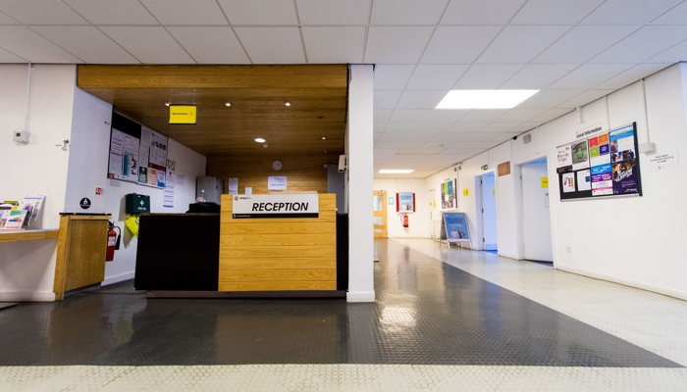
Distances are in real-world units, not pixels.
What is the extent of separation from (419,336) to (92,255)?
413 cm

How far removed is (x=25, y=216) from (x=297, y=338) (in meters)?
3.46

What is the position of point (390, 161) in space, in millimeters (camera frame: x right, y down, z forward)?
(1451, -1085, 8445)

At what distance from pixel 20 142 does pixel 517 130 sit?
25.9 ft

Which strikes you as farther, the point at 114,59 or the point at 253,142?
the point at 253,142

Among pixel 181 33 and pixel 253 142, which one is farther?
pixel 253 142

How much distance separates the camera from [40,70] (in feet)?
11.0

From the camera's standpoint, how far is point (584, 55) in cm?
306

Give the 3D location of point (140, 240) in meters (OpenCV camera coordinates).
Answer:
(-2.43, 0.53, 3.25)

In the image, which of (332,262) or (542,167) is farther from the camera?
(542,167)

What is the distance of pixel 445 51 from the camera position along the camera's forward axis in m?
3.03

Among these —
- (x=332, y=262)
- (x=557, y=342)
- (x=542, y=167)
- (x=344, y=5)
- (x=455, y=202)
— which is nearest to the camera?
(x=557, y=342)

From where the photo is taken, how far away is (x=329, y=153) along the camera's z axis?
6988 mm

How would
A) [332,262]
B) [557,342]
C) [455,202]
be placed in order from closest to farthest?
[557,342]
[332,262]
[455,202]

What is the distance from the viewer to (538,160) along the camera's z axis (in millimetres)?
5637

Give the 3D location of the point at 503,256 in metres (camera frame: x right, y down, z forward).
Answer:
(3.81, 1.43, 6.44)

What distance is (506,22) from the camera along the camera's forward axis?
2.57 m

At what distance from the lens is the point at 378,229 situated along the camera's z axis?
11.4 metres

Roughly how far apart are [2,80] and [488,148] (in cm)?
873

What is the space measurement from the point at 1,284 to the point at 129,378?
3.17 metres

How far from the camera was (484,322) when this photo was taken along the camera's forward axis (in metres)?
2.37

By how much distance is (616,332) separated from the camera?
2162 mm

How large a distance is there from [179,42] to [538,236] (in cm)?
712
